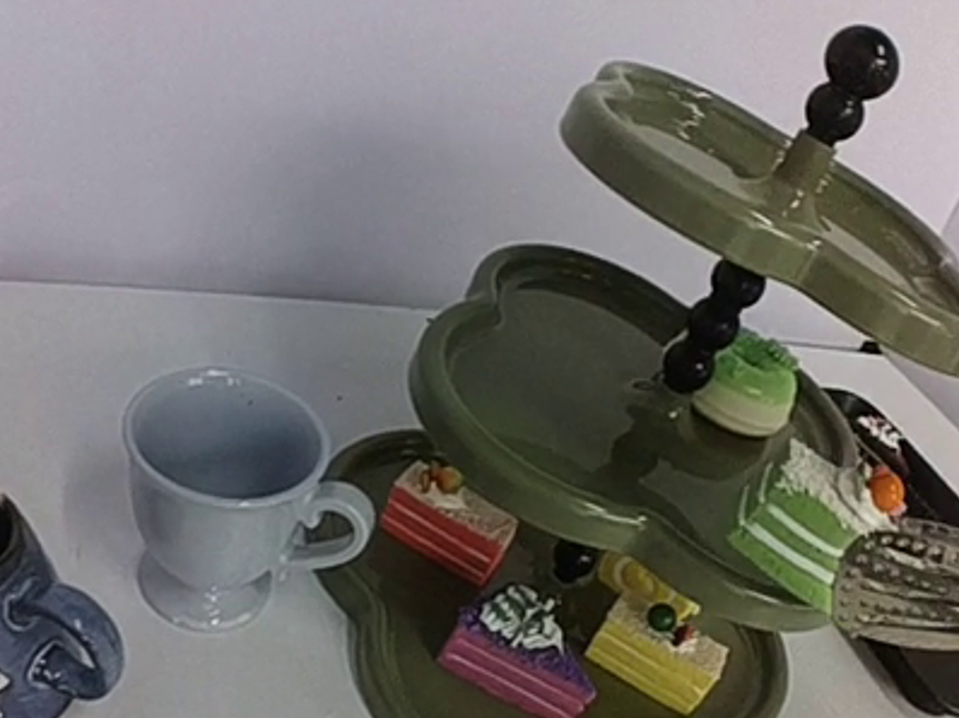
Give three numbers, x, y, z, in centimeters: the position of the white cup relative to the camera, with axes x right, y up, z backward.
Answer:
(-10.4, -2.5, -36.2)
